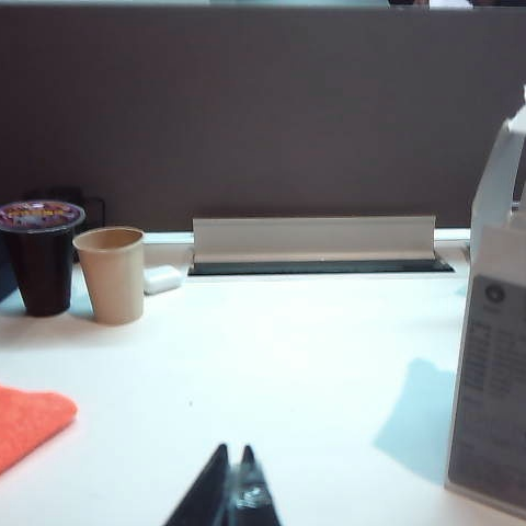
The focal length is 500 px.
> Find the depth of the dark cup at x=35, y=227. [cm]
51.7
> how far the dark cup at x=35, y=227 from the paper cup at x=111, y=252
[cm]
8.4
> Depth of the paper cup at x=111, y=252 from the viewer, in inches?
20.1
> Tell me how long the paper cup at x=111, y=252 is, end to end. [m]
0.109
